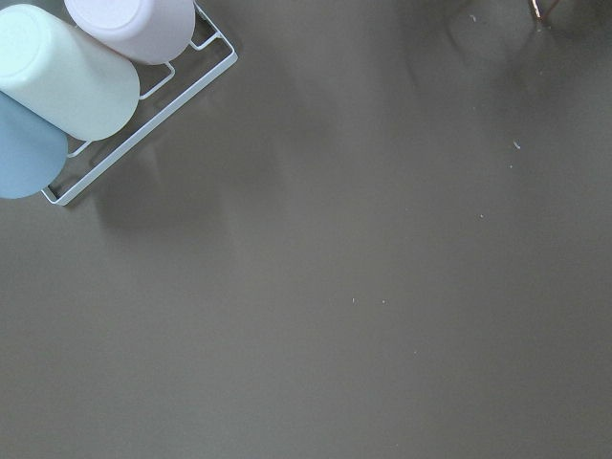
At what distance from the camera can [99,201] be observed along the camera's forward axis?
0.433 meters

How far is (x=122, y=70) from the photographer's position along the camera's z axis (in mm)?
331

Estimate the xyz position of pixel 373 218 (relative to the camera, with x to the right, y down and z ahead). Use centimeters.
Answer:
(6.1, -1.3, 40.8)

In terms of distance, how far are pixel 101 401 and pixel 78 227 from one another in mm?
167

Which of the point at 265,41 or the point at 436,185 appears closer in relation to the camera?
the point at 436,185

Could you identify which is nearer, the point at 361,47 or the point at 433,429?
the point at 433,429

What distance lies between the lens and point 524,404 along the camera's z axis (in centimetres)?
38.2

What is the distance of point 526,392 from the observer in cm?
38.3

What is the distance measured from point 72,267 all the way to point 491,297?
15.45 inches

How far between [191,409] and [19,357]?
17.7 cm

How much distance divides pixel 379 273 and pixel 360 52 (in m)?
0.209

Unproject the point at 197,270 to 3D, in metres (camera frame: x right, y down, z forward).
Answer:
(-0.102, 0.036, 0.418)

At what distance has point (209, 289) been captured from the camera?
416 mm

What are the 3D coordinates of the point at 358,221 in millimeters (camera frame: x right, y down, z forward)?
(47, -10, 409)

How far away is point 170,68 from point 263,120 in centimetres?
10.5

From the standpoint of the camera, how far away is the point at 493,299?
15.42 inches

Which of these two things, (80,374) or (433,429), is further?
(80,374)

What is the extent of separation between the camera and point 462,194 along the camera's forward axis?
0.402 metres

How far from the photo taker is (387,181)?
40.9 centimetres

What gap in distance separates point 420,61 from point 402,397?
1.007ft

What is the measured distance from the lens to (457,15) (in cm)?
41.7
